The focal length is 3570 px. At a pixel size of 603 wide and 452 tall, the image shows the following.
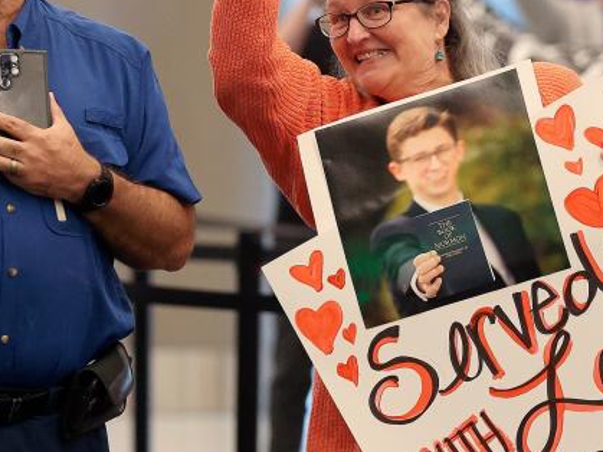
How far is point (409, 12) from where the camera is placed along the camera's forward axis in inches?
246

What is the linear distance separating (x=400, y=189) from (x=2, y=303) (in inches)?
27.3

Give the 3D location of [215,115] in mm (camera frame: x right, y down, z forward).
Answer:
(-467, -596, 19326)

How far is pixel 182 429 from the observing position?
60.2 ft

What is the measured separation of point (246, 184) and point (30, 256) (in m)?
13.5

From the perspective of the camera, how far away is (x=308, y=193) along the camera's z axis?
243 inches

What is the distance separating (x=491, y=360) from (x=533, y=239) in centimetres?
23

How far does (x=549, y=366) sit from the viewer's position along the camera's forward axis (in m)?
5.99

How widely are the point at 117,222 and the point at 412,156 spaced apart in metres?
0.58

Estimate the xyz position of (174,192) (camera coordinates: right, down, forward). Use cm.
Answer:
(-23, -6, 661)

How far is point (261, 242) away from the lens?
429 inches

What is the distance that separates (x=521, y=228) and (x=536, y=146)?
0.52 feet

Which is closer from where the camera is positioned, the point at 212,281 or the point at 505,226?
the point at 505,226

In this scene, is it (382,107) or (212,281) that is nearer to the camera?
(382,107)

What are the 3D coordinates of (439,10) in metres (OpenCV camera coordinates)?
(0.25, -0.39, 6.38)

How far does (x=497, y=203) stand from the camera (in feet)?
19.8

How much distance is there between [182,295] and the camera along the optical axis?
11391 mm

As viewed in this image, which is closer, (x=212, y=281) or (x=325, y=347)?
(x=325, y=347)

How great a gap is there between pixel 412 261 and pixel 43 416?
69cm

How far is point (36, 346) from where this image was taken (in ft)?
19.5

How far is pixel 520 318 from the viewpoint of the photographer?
236 inches
